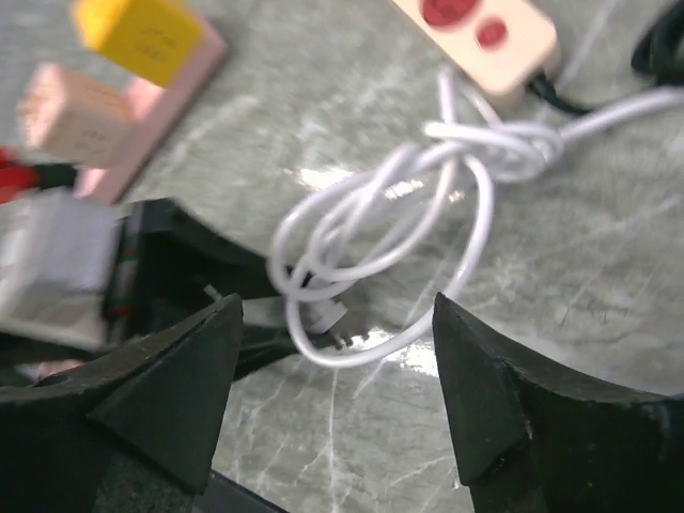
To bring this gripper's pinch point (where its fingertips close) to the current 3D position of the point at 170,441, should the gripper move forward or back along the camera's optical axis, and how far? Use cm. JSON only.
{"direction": "back", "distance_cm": 5.6}

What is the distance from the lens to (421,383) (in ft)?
0.899

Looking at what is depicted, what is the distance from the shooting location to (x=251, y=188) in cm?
34.2

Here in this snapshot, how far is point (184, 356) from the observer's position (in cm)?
10.1

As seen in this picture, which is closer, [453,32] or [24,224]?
[24,224]

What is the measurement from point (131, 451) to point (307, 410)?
0.812ft

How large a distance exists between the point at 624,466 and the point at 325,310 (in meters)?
0.227

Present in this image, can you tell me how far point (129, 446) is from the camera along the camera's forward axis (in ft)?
0.252

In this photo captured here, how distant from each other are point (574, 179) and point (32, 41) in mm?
610

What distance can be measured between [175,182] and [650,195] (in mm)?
359

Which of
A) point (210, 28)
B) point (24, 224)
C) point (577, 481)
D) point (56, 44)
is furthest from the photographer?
point (56, 44)

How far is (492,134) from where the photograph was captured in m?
0.202

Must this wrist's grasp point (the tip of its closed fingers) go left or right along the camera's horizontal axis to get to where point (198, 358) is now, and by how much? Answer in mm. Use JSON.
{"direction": "left", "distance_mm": 34}

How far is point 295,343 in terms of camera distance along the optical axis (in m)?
0.256

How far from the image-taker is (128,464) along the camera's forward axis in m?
0.077

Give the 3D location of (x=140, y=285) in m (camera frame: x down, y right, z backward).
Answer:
(0.015, -0.100, -0.200)

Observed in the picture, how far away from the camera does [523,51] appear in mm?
225

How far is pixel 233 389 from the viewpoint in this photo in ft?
1.128

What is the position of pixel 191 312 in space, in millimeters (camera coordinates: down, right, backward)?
(34, -92, -244)

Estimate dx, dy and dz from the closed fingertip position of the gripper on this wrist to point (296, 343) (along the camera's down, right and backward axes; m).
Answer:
(0.034, -0.026, -0.097)

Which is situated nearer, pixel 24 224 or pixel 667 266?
pixel 24 224

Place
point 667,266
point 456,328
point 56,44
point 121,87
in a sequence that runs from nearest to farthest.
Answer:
point 456,328, point 667,266, point 121,87, point 56,44

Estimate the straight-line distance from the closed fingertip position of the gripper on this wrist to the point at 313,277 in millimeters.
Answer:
105

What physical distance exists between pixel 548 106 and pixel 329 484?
29.1cm

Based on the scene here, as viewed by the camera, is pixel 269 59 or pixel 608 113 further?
pixel 269 59

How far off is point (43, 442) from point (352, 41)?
311 millimetres

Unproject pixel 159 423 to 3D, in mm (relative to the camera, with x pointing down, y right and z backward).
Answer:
(36, -40, -88)
